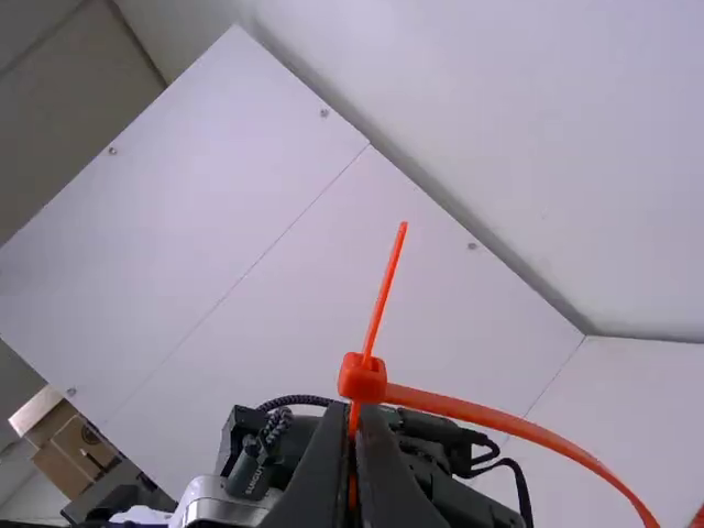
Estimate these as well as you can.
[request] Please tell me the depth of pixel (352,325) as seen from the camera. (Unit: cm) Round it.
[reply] 85
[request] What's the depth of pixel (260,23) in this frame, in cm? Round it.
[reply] 99
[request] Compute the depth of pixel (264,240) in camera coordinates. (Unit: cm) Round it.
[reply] 85
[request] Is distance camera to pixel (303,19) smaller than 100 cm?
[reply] Yes.
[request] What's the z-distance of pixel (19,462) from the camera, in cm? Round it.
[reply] 364
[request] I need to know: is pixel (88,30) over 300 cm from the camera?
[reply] No.
